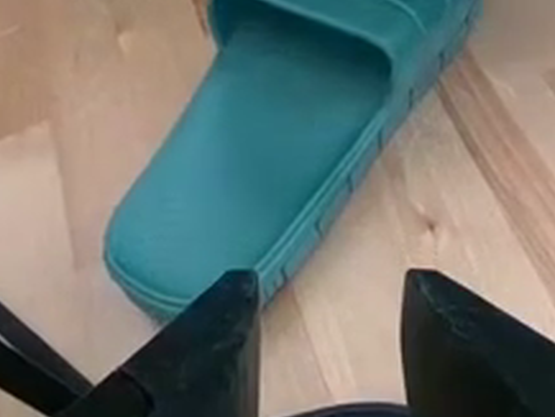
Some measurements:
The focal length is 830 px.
<question>the point at (x=185, y=333) or the teal slide near (x=295, y=106) nearer to camera
Tell me briefly.</question>
<answer>The point at (x=185, y=333) is nearer.</answer>
<question>What's the distance from my viewpoint to the point at (x=433, y=72)? Tell me briefly.</question>
<answer>About 0.390 metres from the camera.</answer>
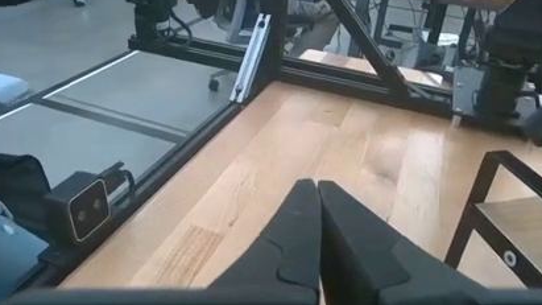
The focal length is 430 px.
<question>the point at (x=24, y=164) or the point at (x=45, y=155) nearer to camera
Tell me briefly.</question>
<answer>The point at (x=24, y=164) is nearer.</answer>
<question>What's the distance from my viewpoint to the point at (x=28, y=145)? Tell me briefly.</question>
<answer>About 2.103 metres from the camera.</answer>
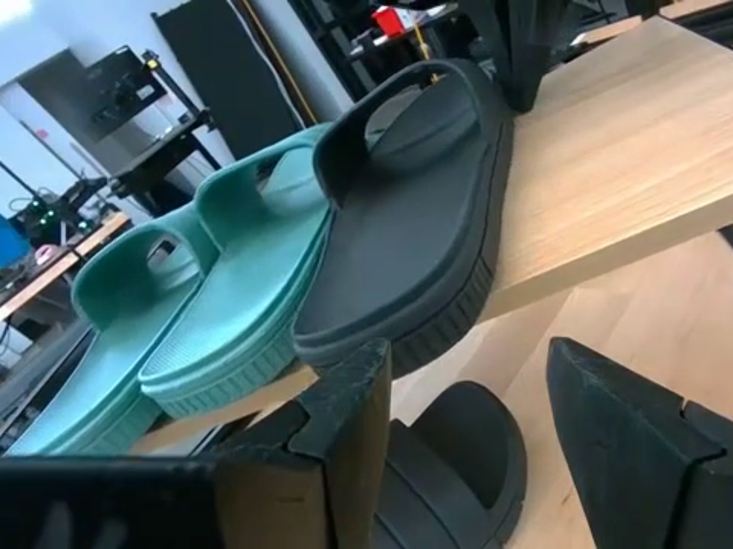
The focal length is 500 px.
<question>the point at (x=142, y=81) or the point at (x=629, y=281) nearer to camera
Tell me briefly.</question>
<answer>The point at (x=629, y=281) is nearer.</answer>
<question>What's the distance from my viewpoint to the point at (x=176, y=232)? Tell me briefly.</question>
<answer>About 0.319 metres from the camera.</answer>
